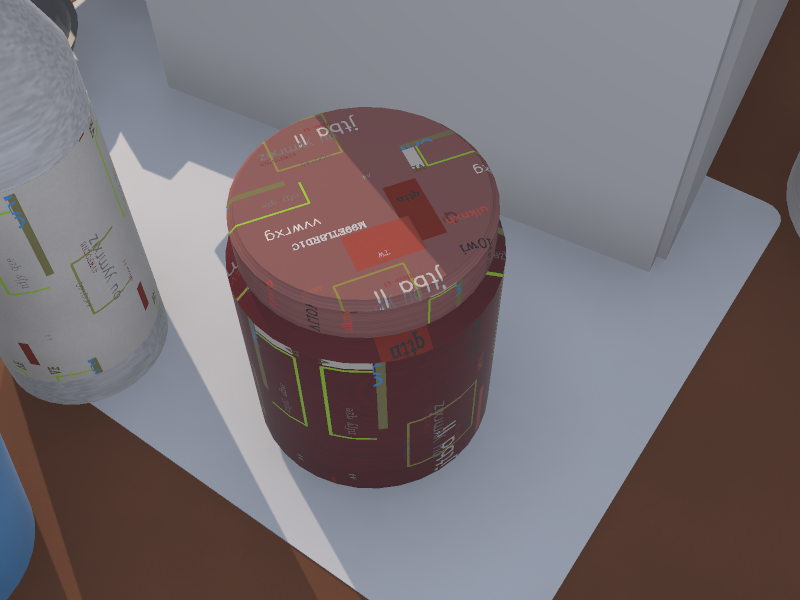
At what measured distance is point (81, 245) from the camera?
0.871 ft

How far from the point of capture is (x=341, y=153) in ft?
0.82

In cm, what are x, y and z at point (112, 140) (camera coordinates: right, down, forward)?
(-12.1, -6.7, 39.3)

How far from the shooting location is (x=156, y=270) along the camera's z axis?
35.1 centimetres

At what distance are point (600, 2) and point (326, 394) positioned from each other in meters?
0.14

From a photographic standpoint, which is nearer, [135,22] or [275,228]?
[275,228]

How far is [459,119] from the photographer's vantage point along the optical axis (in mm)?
339

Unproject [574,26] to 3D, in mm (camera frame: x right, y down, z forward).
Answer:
(53, -83, 285)

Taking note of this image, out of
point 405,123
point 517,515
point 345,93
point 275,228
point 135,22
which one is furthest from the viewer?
point 135,22

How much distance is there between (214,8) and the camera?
0.36m

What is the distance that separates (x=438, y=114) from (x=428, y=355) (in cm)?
13.3

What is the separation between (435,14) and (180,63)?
0.14m

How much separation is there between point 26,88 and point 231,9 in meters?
0.14

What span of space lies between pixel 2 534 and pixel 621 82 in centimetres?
22.5

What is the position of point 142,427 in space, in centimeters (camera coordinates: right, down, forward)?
(-8.6, 4.3, 31.2)

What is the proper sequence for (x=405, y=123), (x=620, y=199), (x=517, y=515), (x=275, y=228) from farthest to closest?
1. (x=620, y=199)
2. (x=517, y=515)
3. (x=405, y=123)
4. (x=275, y=228)

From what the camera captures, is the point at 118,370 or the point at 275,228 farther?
the point at 118,370

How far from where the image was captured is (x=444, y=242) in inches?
9.08

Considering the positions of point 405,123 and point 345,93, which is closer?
point 405,123

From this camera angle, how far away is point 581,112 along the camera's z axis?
12.14 inches

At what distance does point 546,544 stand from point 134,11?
315 mm

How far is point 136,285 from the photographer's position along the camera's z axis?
0.30 metres

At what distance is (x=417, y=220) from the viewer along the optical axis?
0.23 m
